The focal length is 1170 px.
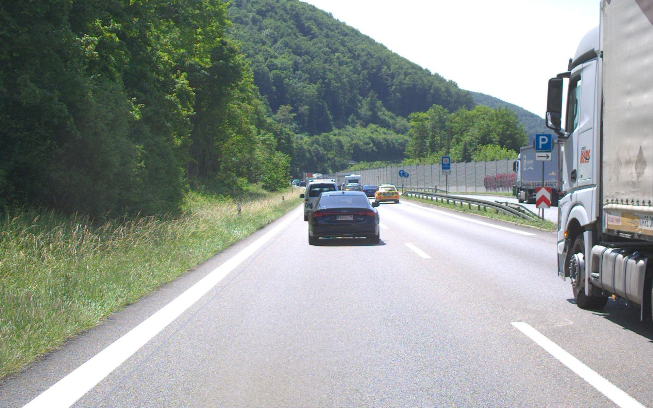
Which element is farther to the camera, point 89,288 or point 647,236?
point 89,288

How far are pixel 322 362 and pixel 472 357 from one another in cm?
135

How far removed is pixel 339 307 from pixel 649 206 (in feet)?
15.0

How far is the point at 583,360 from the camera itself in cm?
1047

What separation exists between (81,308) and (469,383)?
4939 millimetres

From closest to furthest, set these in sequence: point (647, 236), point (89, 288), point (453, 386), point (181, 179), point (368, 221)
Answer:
point (453, 386), point (647, 236), point (89, 288), point (368, 221), point (181, 179)

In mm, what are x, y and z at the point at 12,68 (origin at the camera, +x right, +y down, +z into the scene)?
(-6999, -2924, 26113)

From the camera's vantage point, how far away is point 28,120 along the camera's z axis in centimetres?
2595

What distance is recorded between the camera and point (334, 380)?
9330 mm

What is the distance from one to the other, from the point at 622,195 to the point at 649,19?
86.7 inches

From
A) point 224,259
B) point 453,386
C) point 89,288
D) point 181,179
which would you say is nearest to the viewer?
point 453,386

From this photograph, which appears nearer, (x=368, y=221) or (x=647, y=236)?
(x=647, y=236)

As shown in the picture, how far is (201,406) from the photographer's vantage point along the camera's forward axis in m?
8.16

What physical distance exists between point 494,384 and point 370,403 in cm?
127

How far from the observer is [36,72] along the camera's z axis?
25937 mm

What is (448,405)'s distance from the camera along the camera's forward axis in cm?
825

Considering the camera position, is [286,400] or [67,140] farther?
[67,140]

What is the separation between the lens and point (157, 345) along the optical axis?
11147 millimetres

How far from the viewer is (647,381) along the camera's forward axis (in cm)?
928

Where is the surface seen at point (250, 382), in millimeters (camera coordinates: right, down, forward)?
(-577, 1418, 9108)

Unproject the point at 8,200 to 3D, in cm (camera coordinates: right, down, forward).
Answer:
(-679, 2, 2508)

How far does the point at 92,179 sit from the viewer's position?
89.0 feet

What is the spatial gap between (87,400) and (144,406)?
0.53 metres
